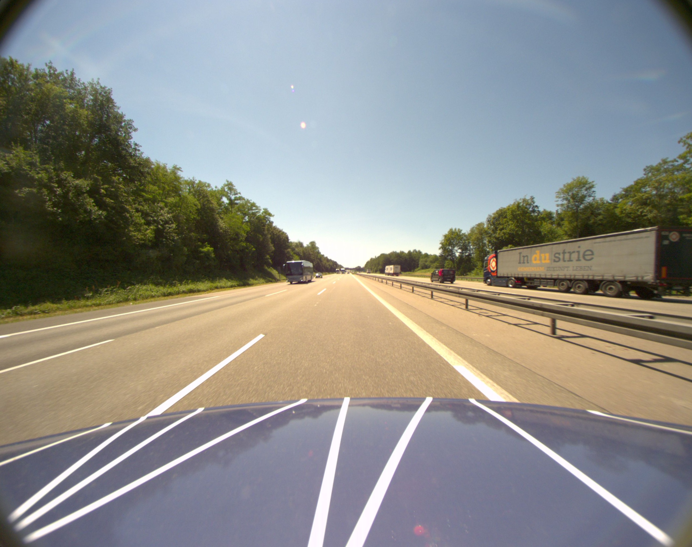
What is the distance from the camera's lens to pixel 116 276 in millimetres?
19183

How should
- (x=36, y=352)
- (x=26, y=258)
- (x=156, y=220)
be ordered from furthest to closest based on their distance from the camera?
(x=156, y=220), (x=26, y=258), (x=36, y=352)

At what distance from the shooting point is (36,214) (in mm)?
13758

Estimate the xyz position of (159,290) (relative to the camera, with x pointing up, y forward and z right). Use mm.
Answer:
(-1158, 19640, -15180)

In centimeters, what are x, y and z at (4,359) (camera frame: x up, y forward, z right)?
(-181, 531, -748)

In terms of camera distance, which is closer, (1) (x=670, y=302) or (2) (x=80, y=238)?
(1) (x=670, y=302)

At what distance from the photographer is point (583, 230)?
4595cm

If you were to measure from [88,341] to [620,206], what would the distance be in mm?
65199

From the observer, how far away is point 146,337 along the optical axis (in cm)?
683

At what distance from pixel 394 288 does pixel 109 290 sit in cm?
2148

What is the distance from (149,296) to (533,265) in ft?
103

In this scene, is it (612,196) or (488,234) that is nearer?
(612,196)

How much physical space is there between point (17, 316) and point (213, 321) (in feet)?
34.3

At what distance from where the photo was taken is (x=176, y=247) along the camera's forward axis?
991 inches

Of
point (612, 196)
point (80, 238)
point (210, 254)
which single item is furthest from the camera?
point (612, 196)

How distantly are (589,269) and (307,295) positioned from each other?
64.3 ft

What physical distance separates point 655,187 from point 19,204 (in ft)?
220

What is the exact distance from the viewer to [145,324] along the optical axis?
8.73 meters

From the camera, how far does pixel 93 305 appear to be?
46.6 ft

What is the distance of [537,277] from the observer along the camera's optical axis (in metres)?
21.1

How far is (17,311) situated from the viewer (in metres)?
11.3

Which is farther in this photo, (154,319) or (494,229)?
(494,229)

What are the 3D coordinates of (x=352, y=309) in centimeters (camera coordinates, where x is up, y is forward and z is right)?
(-146, 1058, 20)
